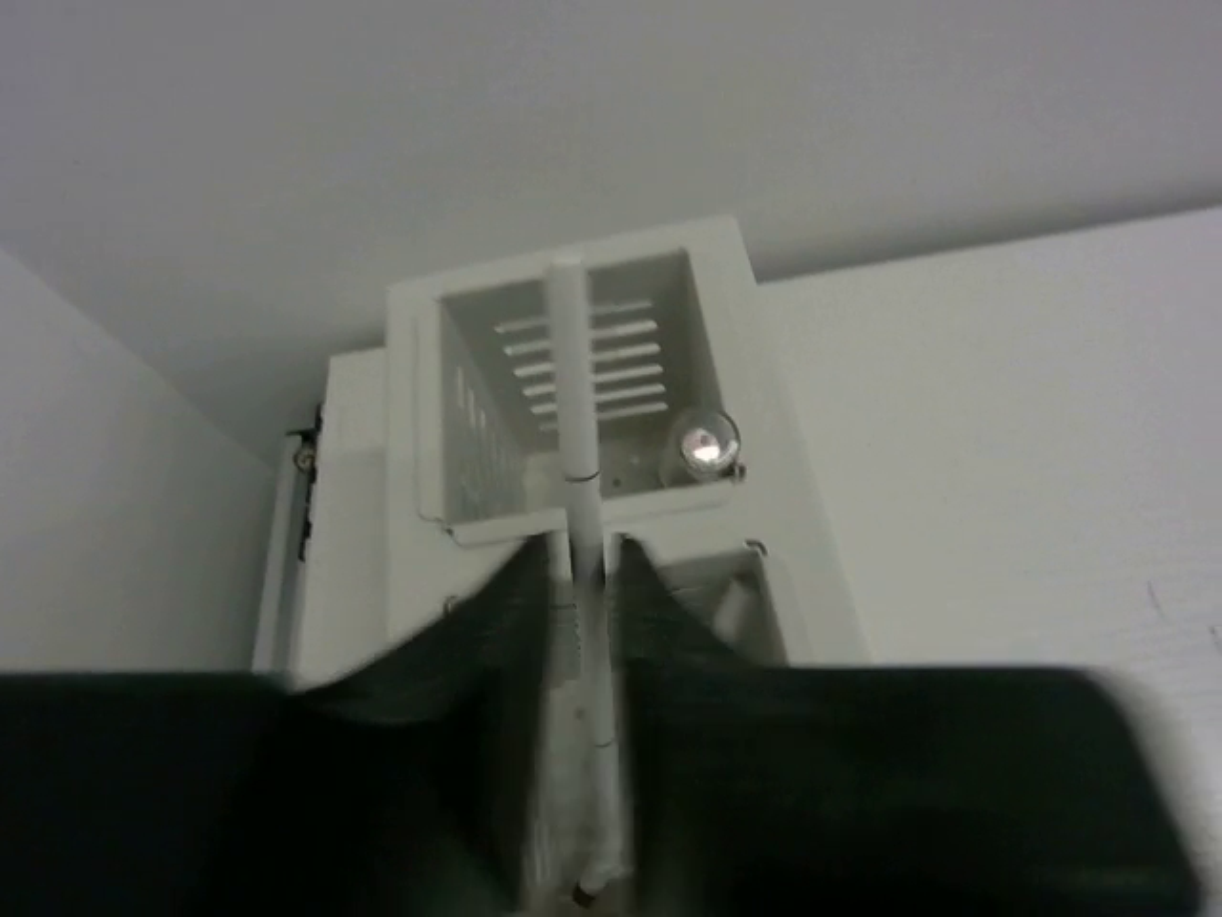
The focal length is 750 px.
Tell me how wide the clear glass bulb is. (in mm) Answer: 18 mm
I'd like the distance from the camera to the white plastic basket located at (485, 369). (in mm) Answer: 251 mm
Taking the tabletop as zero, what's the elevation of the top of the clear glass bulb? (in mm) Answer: 135 mm
